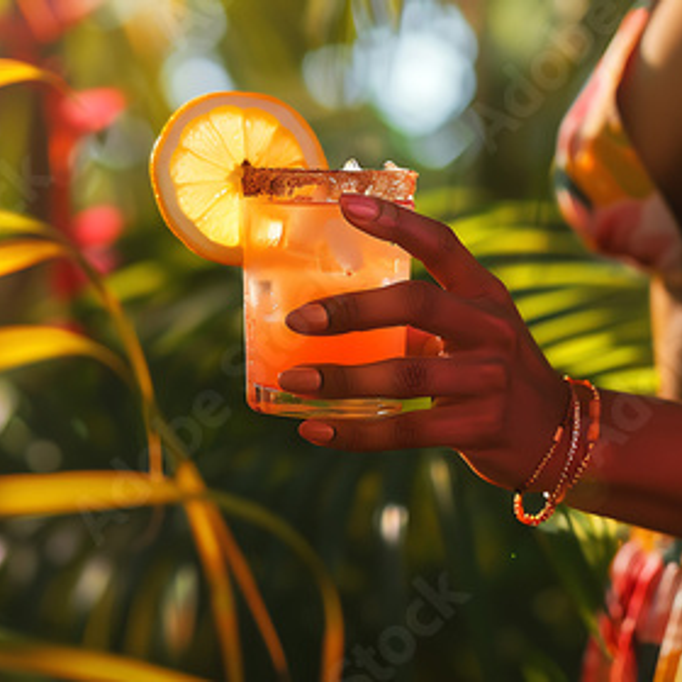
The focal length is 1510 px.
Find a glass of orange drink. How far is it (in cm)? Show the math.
Location: (278, 235)
Endpoints: (205, 96), (371, 415)
Size in the image = sqrt((371 - 205)**2 + (415 - 96)**2) = 360 px
Physical size ~ 14.0 cm
Distance = focal length * physical size / size in the image = 1510 * 14.0 / 360 = 58.7 cm
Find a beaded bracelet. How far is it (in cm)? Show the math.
Location: (568, 461)
Endpoints: (529, 524), (595, 388)
Size in the image = sqrt((595 - 529)**2 + (524 - 388)**2) = 151 px
Physical size ~ 5.2 cm
Distance = focal length * physical size / size in the image = 1510 * 5.2 / 151 = 52.0 cm
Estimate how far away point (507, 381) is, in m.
0.477
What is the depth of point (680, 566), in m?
0.626
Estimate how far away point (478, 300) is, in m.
0.478
